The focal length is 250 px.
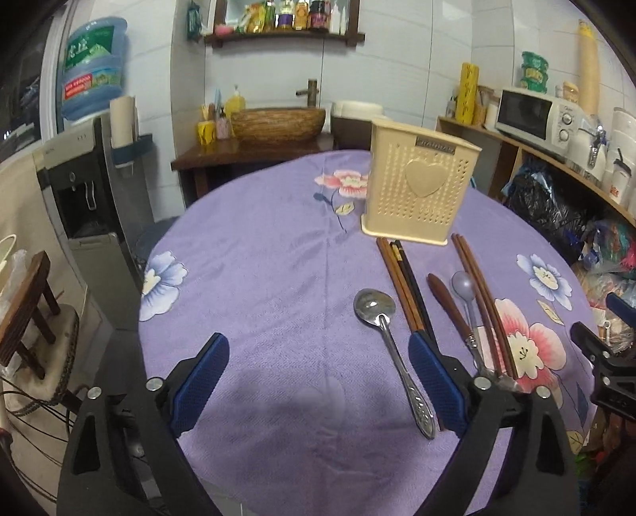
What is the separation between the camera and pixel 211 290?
0.234 m

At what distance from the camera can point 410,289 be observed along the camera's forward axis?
9.79 inches

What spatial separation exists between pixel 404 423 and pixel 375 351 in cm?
6.8

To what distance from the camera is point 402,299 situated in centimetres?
23.6

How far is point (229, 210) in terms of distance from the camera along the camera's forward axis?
370mm

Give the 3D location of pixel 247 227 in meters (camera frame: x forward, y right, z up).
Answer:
(0.332, -0.100, 0.055)

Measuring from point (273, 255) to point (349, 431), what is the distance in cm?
20.6

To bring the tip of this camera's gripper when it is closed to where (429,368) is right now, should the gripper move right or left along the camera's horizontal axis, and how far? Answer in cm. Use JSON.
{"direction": "right", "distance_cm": 4.4}

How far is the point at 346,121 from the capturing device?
70.7cm

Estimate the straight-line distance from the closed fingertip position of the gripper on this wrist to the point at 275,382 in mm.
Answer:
72

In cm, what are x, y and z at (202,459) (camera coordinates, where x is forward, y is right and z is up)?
(11.1, -7.8, -13.0)

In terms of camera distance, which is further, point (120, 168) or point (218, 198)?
point (120, 168)

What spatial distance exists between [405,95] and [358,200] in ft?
3.573

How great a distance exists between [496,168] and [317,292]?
124.6 centimetres

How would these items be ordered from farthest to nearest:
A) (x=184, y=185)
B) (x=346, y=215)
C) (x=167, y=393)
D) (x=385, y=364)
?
(x=184, y=185)
(x=346, y=215)
(x=385, y=364)
(x=167, y=393)

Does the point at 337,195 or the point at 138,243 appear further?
the point at 138,243

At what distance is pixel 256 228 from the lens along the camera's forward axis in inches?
12.96

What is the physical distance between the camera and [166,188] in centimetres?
82.0

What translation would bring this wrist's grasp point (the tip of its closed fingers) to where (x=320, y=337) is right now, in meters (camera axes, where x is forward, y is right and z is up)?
(0.072, 0.002, -0.026)

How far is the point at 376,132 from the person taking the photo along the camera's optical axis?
0.247 meters

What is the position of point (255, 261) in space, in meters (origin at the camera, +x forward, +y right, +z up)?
(0.275, -0.072, 0.006)

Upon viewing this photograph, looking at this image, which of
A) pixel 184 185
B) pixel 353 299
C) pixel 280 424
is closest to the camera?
pixel 280 424

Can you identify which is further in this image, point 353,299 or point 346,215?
point 346,215

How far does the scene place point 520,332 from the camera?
0.204 metres

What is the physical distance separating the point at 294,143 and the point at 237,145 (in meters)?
0.234

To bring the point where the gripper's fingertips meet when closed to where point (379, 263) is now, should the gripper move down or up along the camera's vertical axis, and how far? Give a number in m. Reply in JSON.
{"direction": "up", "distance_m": 0.038}

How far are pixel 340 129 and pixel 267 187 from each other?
1.543ft
